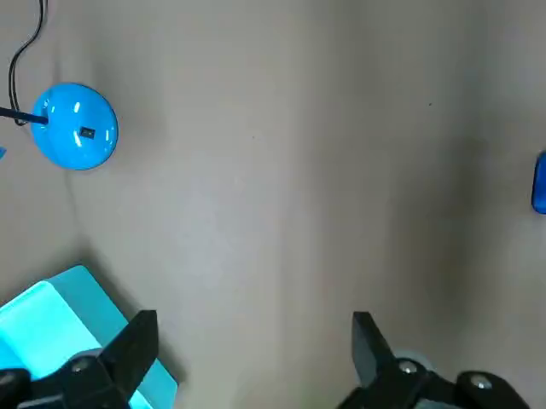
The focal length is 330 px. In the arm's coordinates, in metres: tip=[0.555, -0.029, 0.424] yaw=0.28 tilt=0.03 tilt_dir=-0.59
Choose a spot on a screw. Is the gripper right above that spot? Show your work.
Screw: pixel (479, 379)
Going straight down, the gripper lands at: (268, 201)
Gap right in the picture: about 0.063 m
Gap up in the picture: about 0.014 m (as if seen from straight overhead; perspective puts the point's pixel below the landing spot)
Picture right, in the arm's axes = (cos(yaw), sin(yaw)) = (cos(0.28), sin(0.28)) = (0.961, 0.276)
Picture up, in the arm's axes = (-sin(yaw), cos(yaw)) = (-0.276, 0.961)
Move = gap right * picture right + gap up * picture up = 0.063 * (0.961, 0.276) + 0.014 * (-0.276, 0.961) = (0.057, 0.031) m
New position = tip + move = (0.555, -0.029) + (0.057, 0.031) = (0.612, 0.002) m
Length of the move = sqrt(0.057^2 + 0.031^2) = 0.065 m
Lined up (within 0.02 m)? 0.065 >= 0.02, so no
